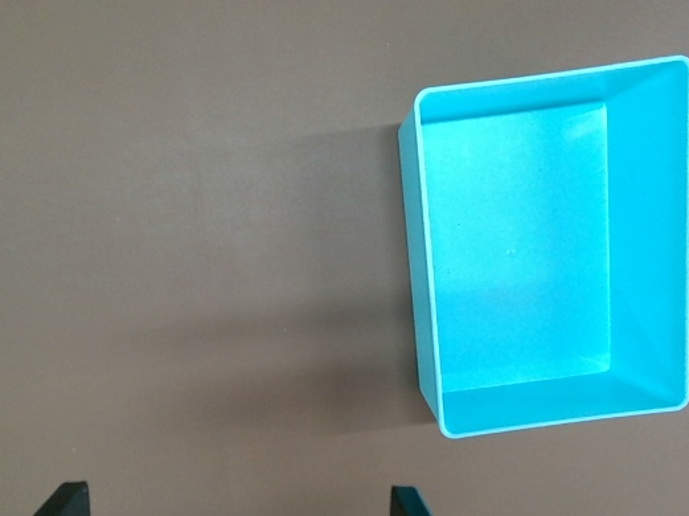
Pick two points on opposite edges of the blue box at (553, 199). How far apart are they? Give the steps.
True span: about 32.5 cm
Opposite edges: (543, 75), (572, 422)
Apparent span = sqrt((572 - 543)^2 + (422 - 75)^2) = 348 px
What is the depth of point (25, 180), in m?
0.541
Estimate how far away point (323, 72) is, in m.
0.530
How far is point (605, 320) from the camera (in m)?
0.577
